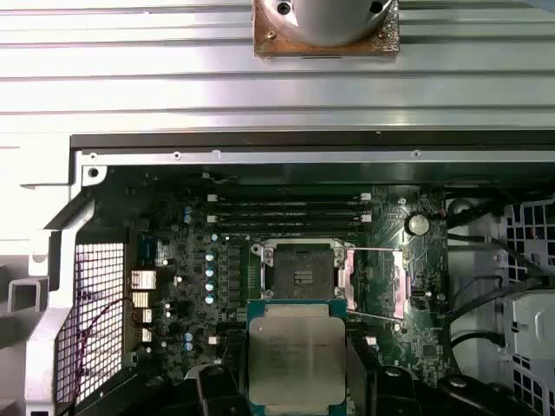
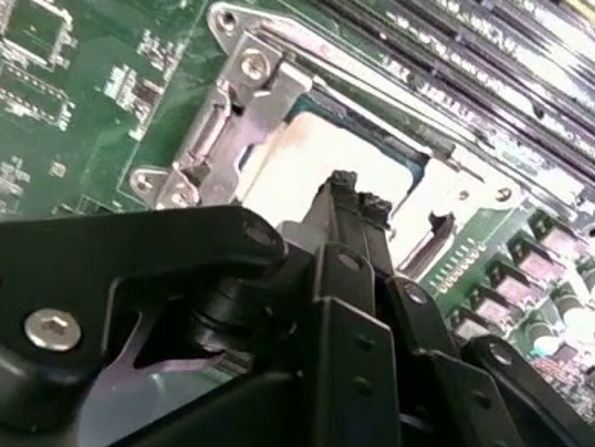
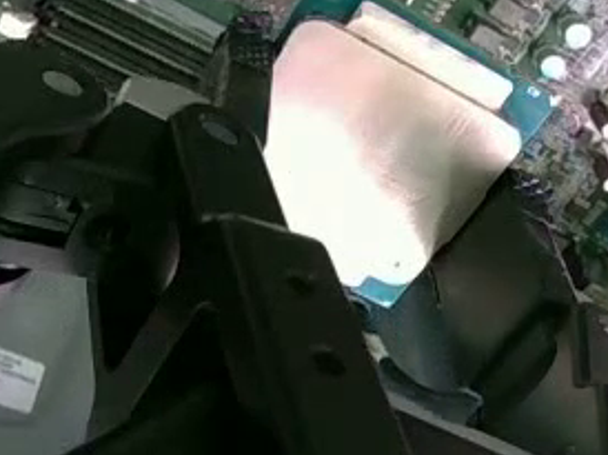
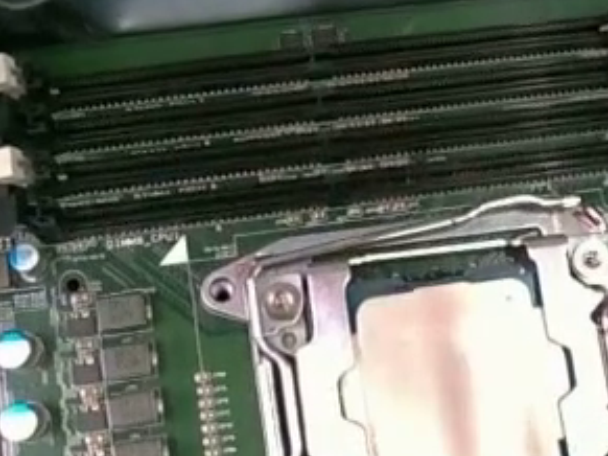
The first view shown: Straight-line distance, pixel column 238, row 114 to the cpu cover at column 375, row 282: 22 cm.
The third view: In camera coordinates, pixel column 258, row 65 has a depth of 13 cm.
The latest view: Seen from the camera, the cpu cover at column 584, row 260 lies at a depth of 18 cm.
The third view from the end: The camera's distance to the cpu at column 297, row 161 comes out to 17 cm.
